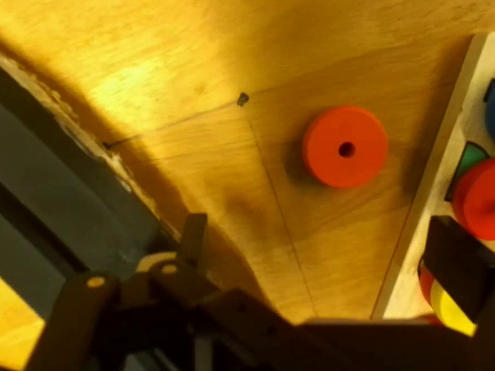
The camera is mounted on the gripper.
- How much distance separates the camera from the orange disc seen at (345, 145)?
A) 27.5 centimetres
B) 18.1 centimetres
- B)
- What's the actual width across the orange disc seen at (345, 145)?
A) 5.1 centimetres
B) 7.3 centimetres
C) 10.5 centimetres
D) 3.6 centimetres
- D)
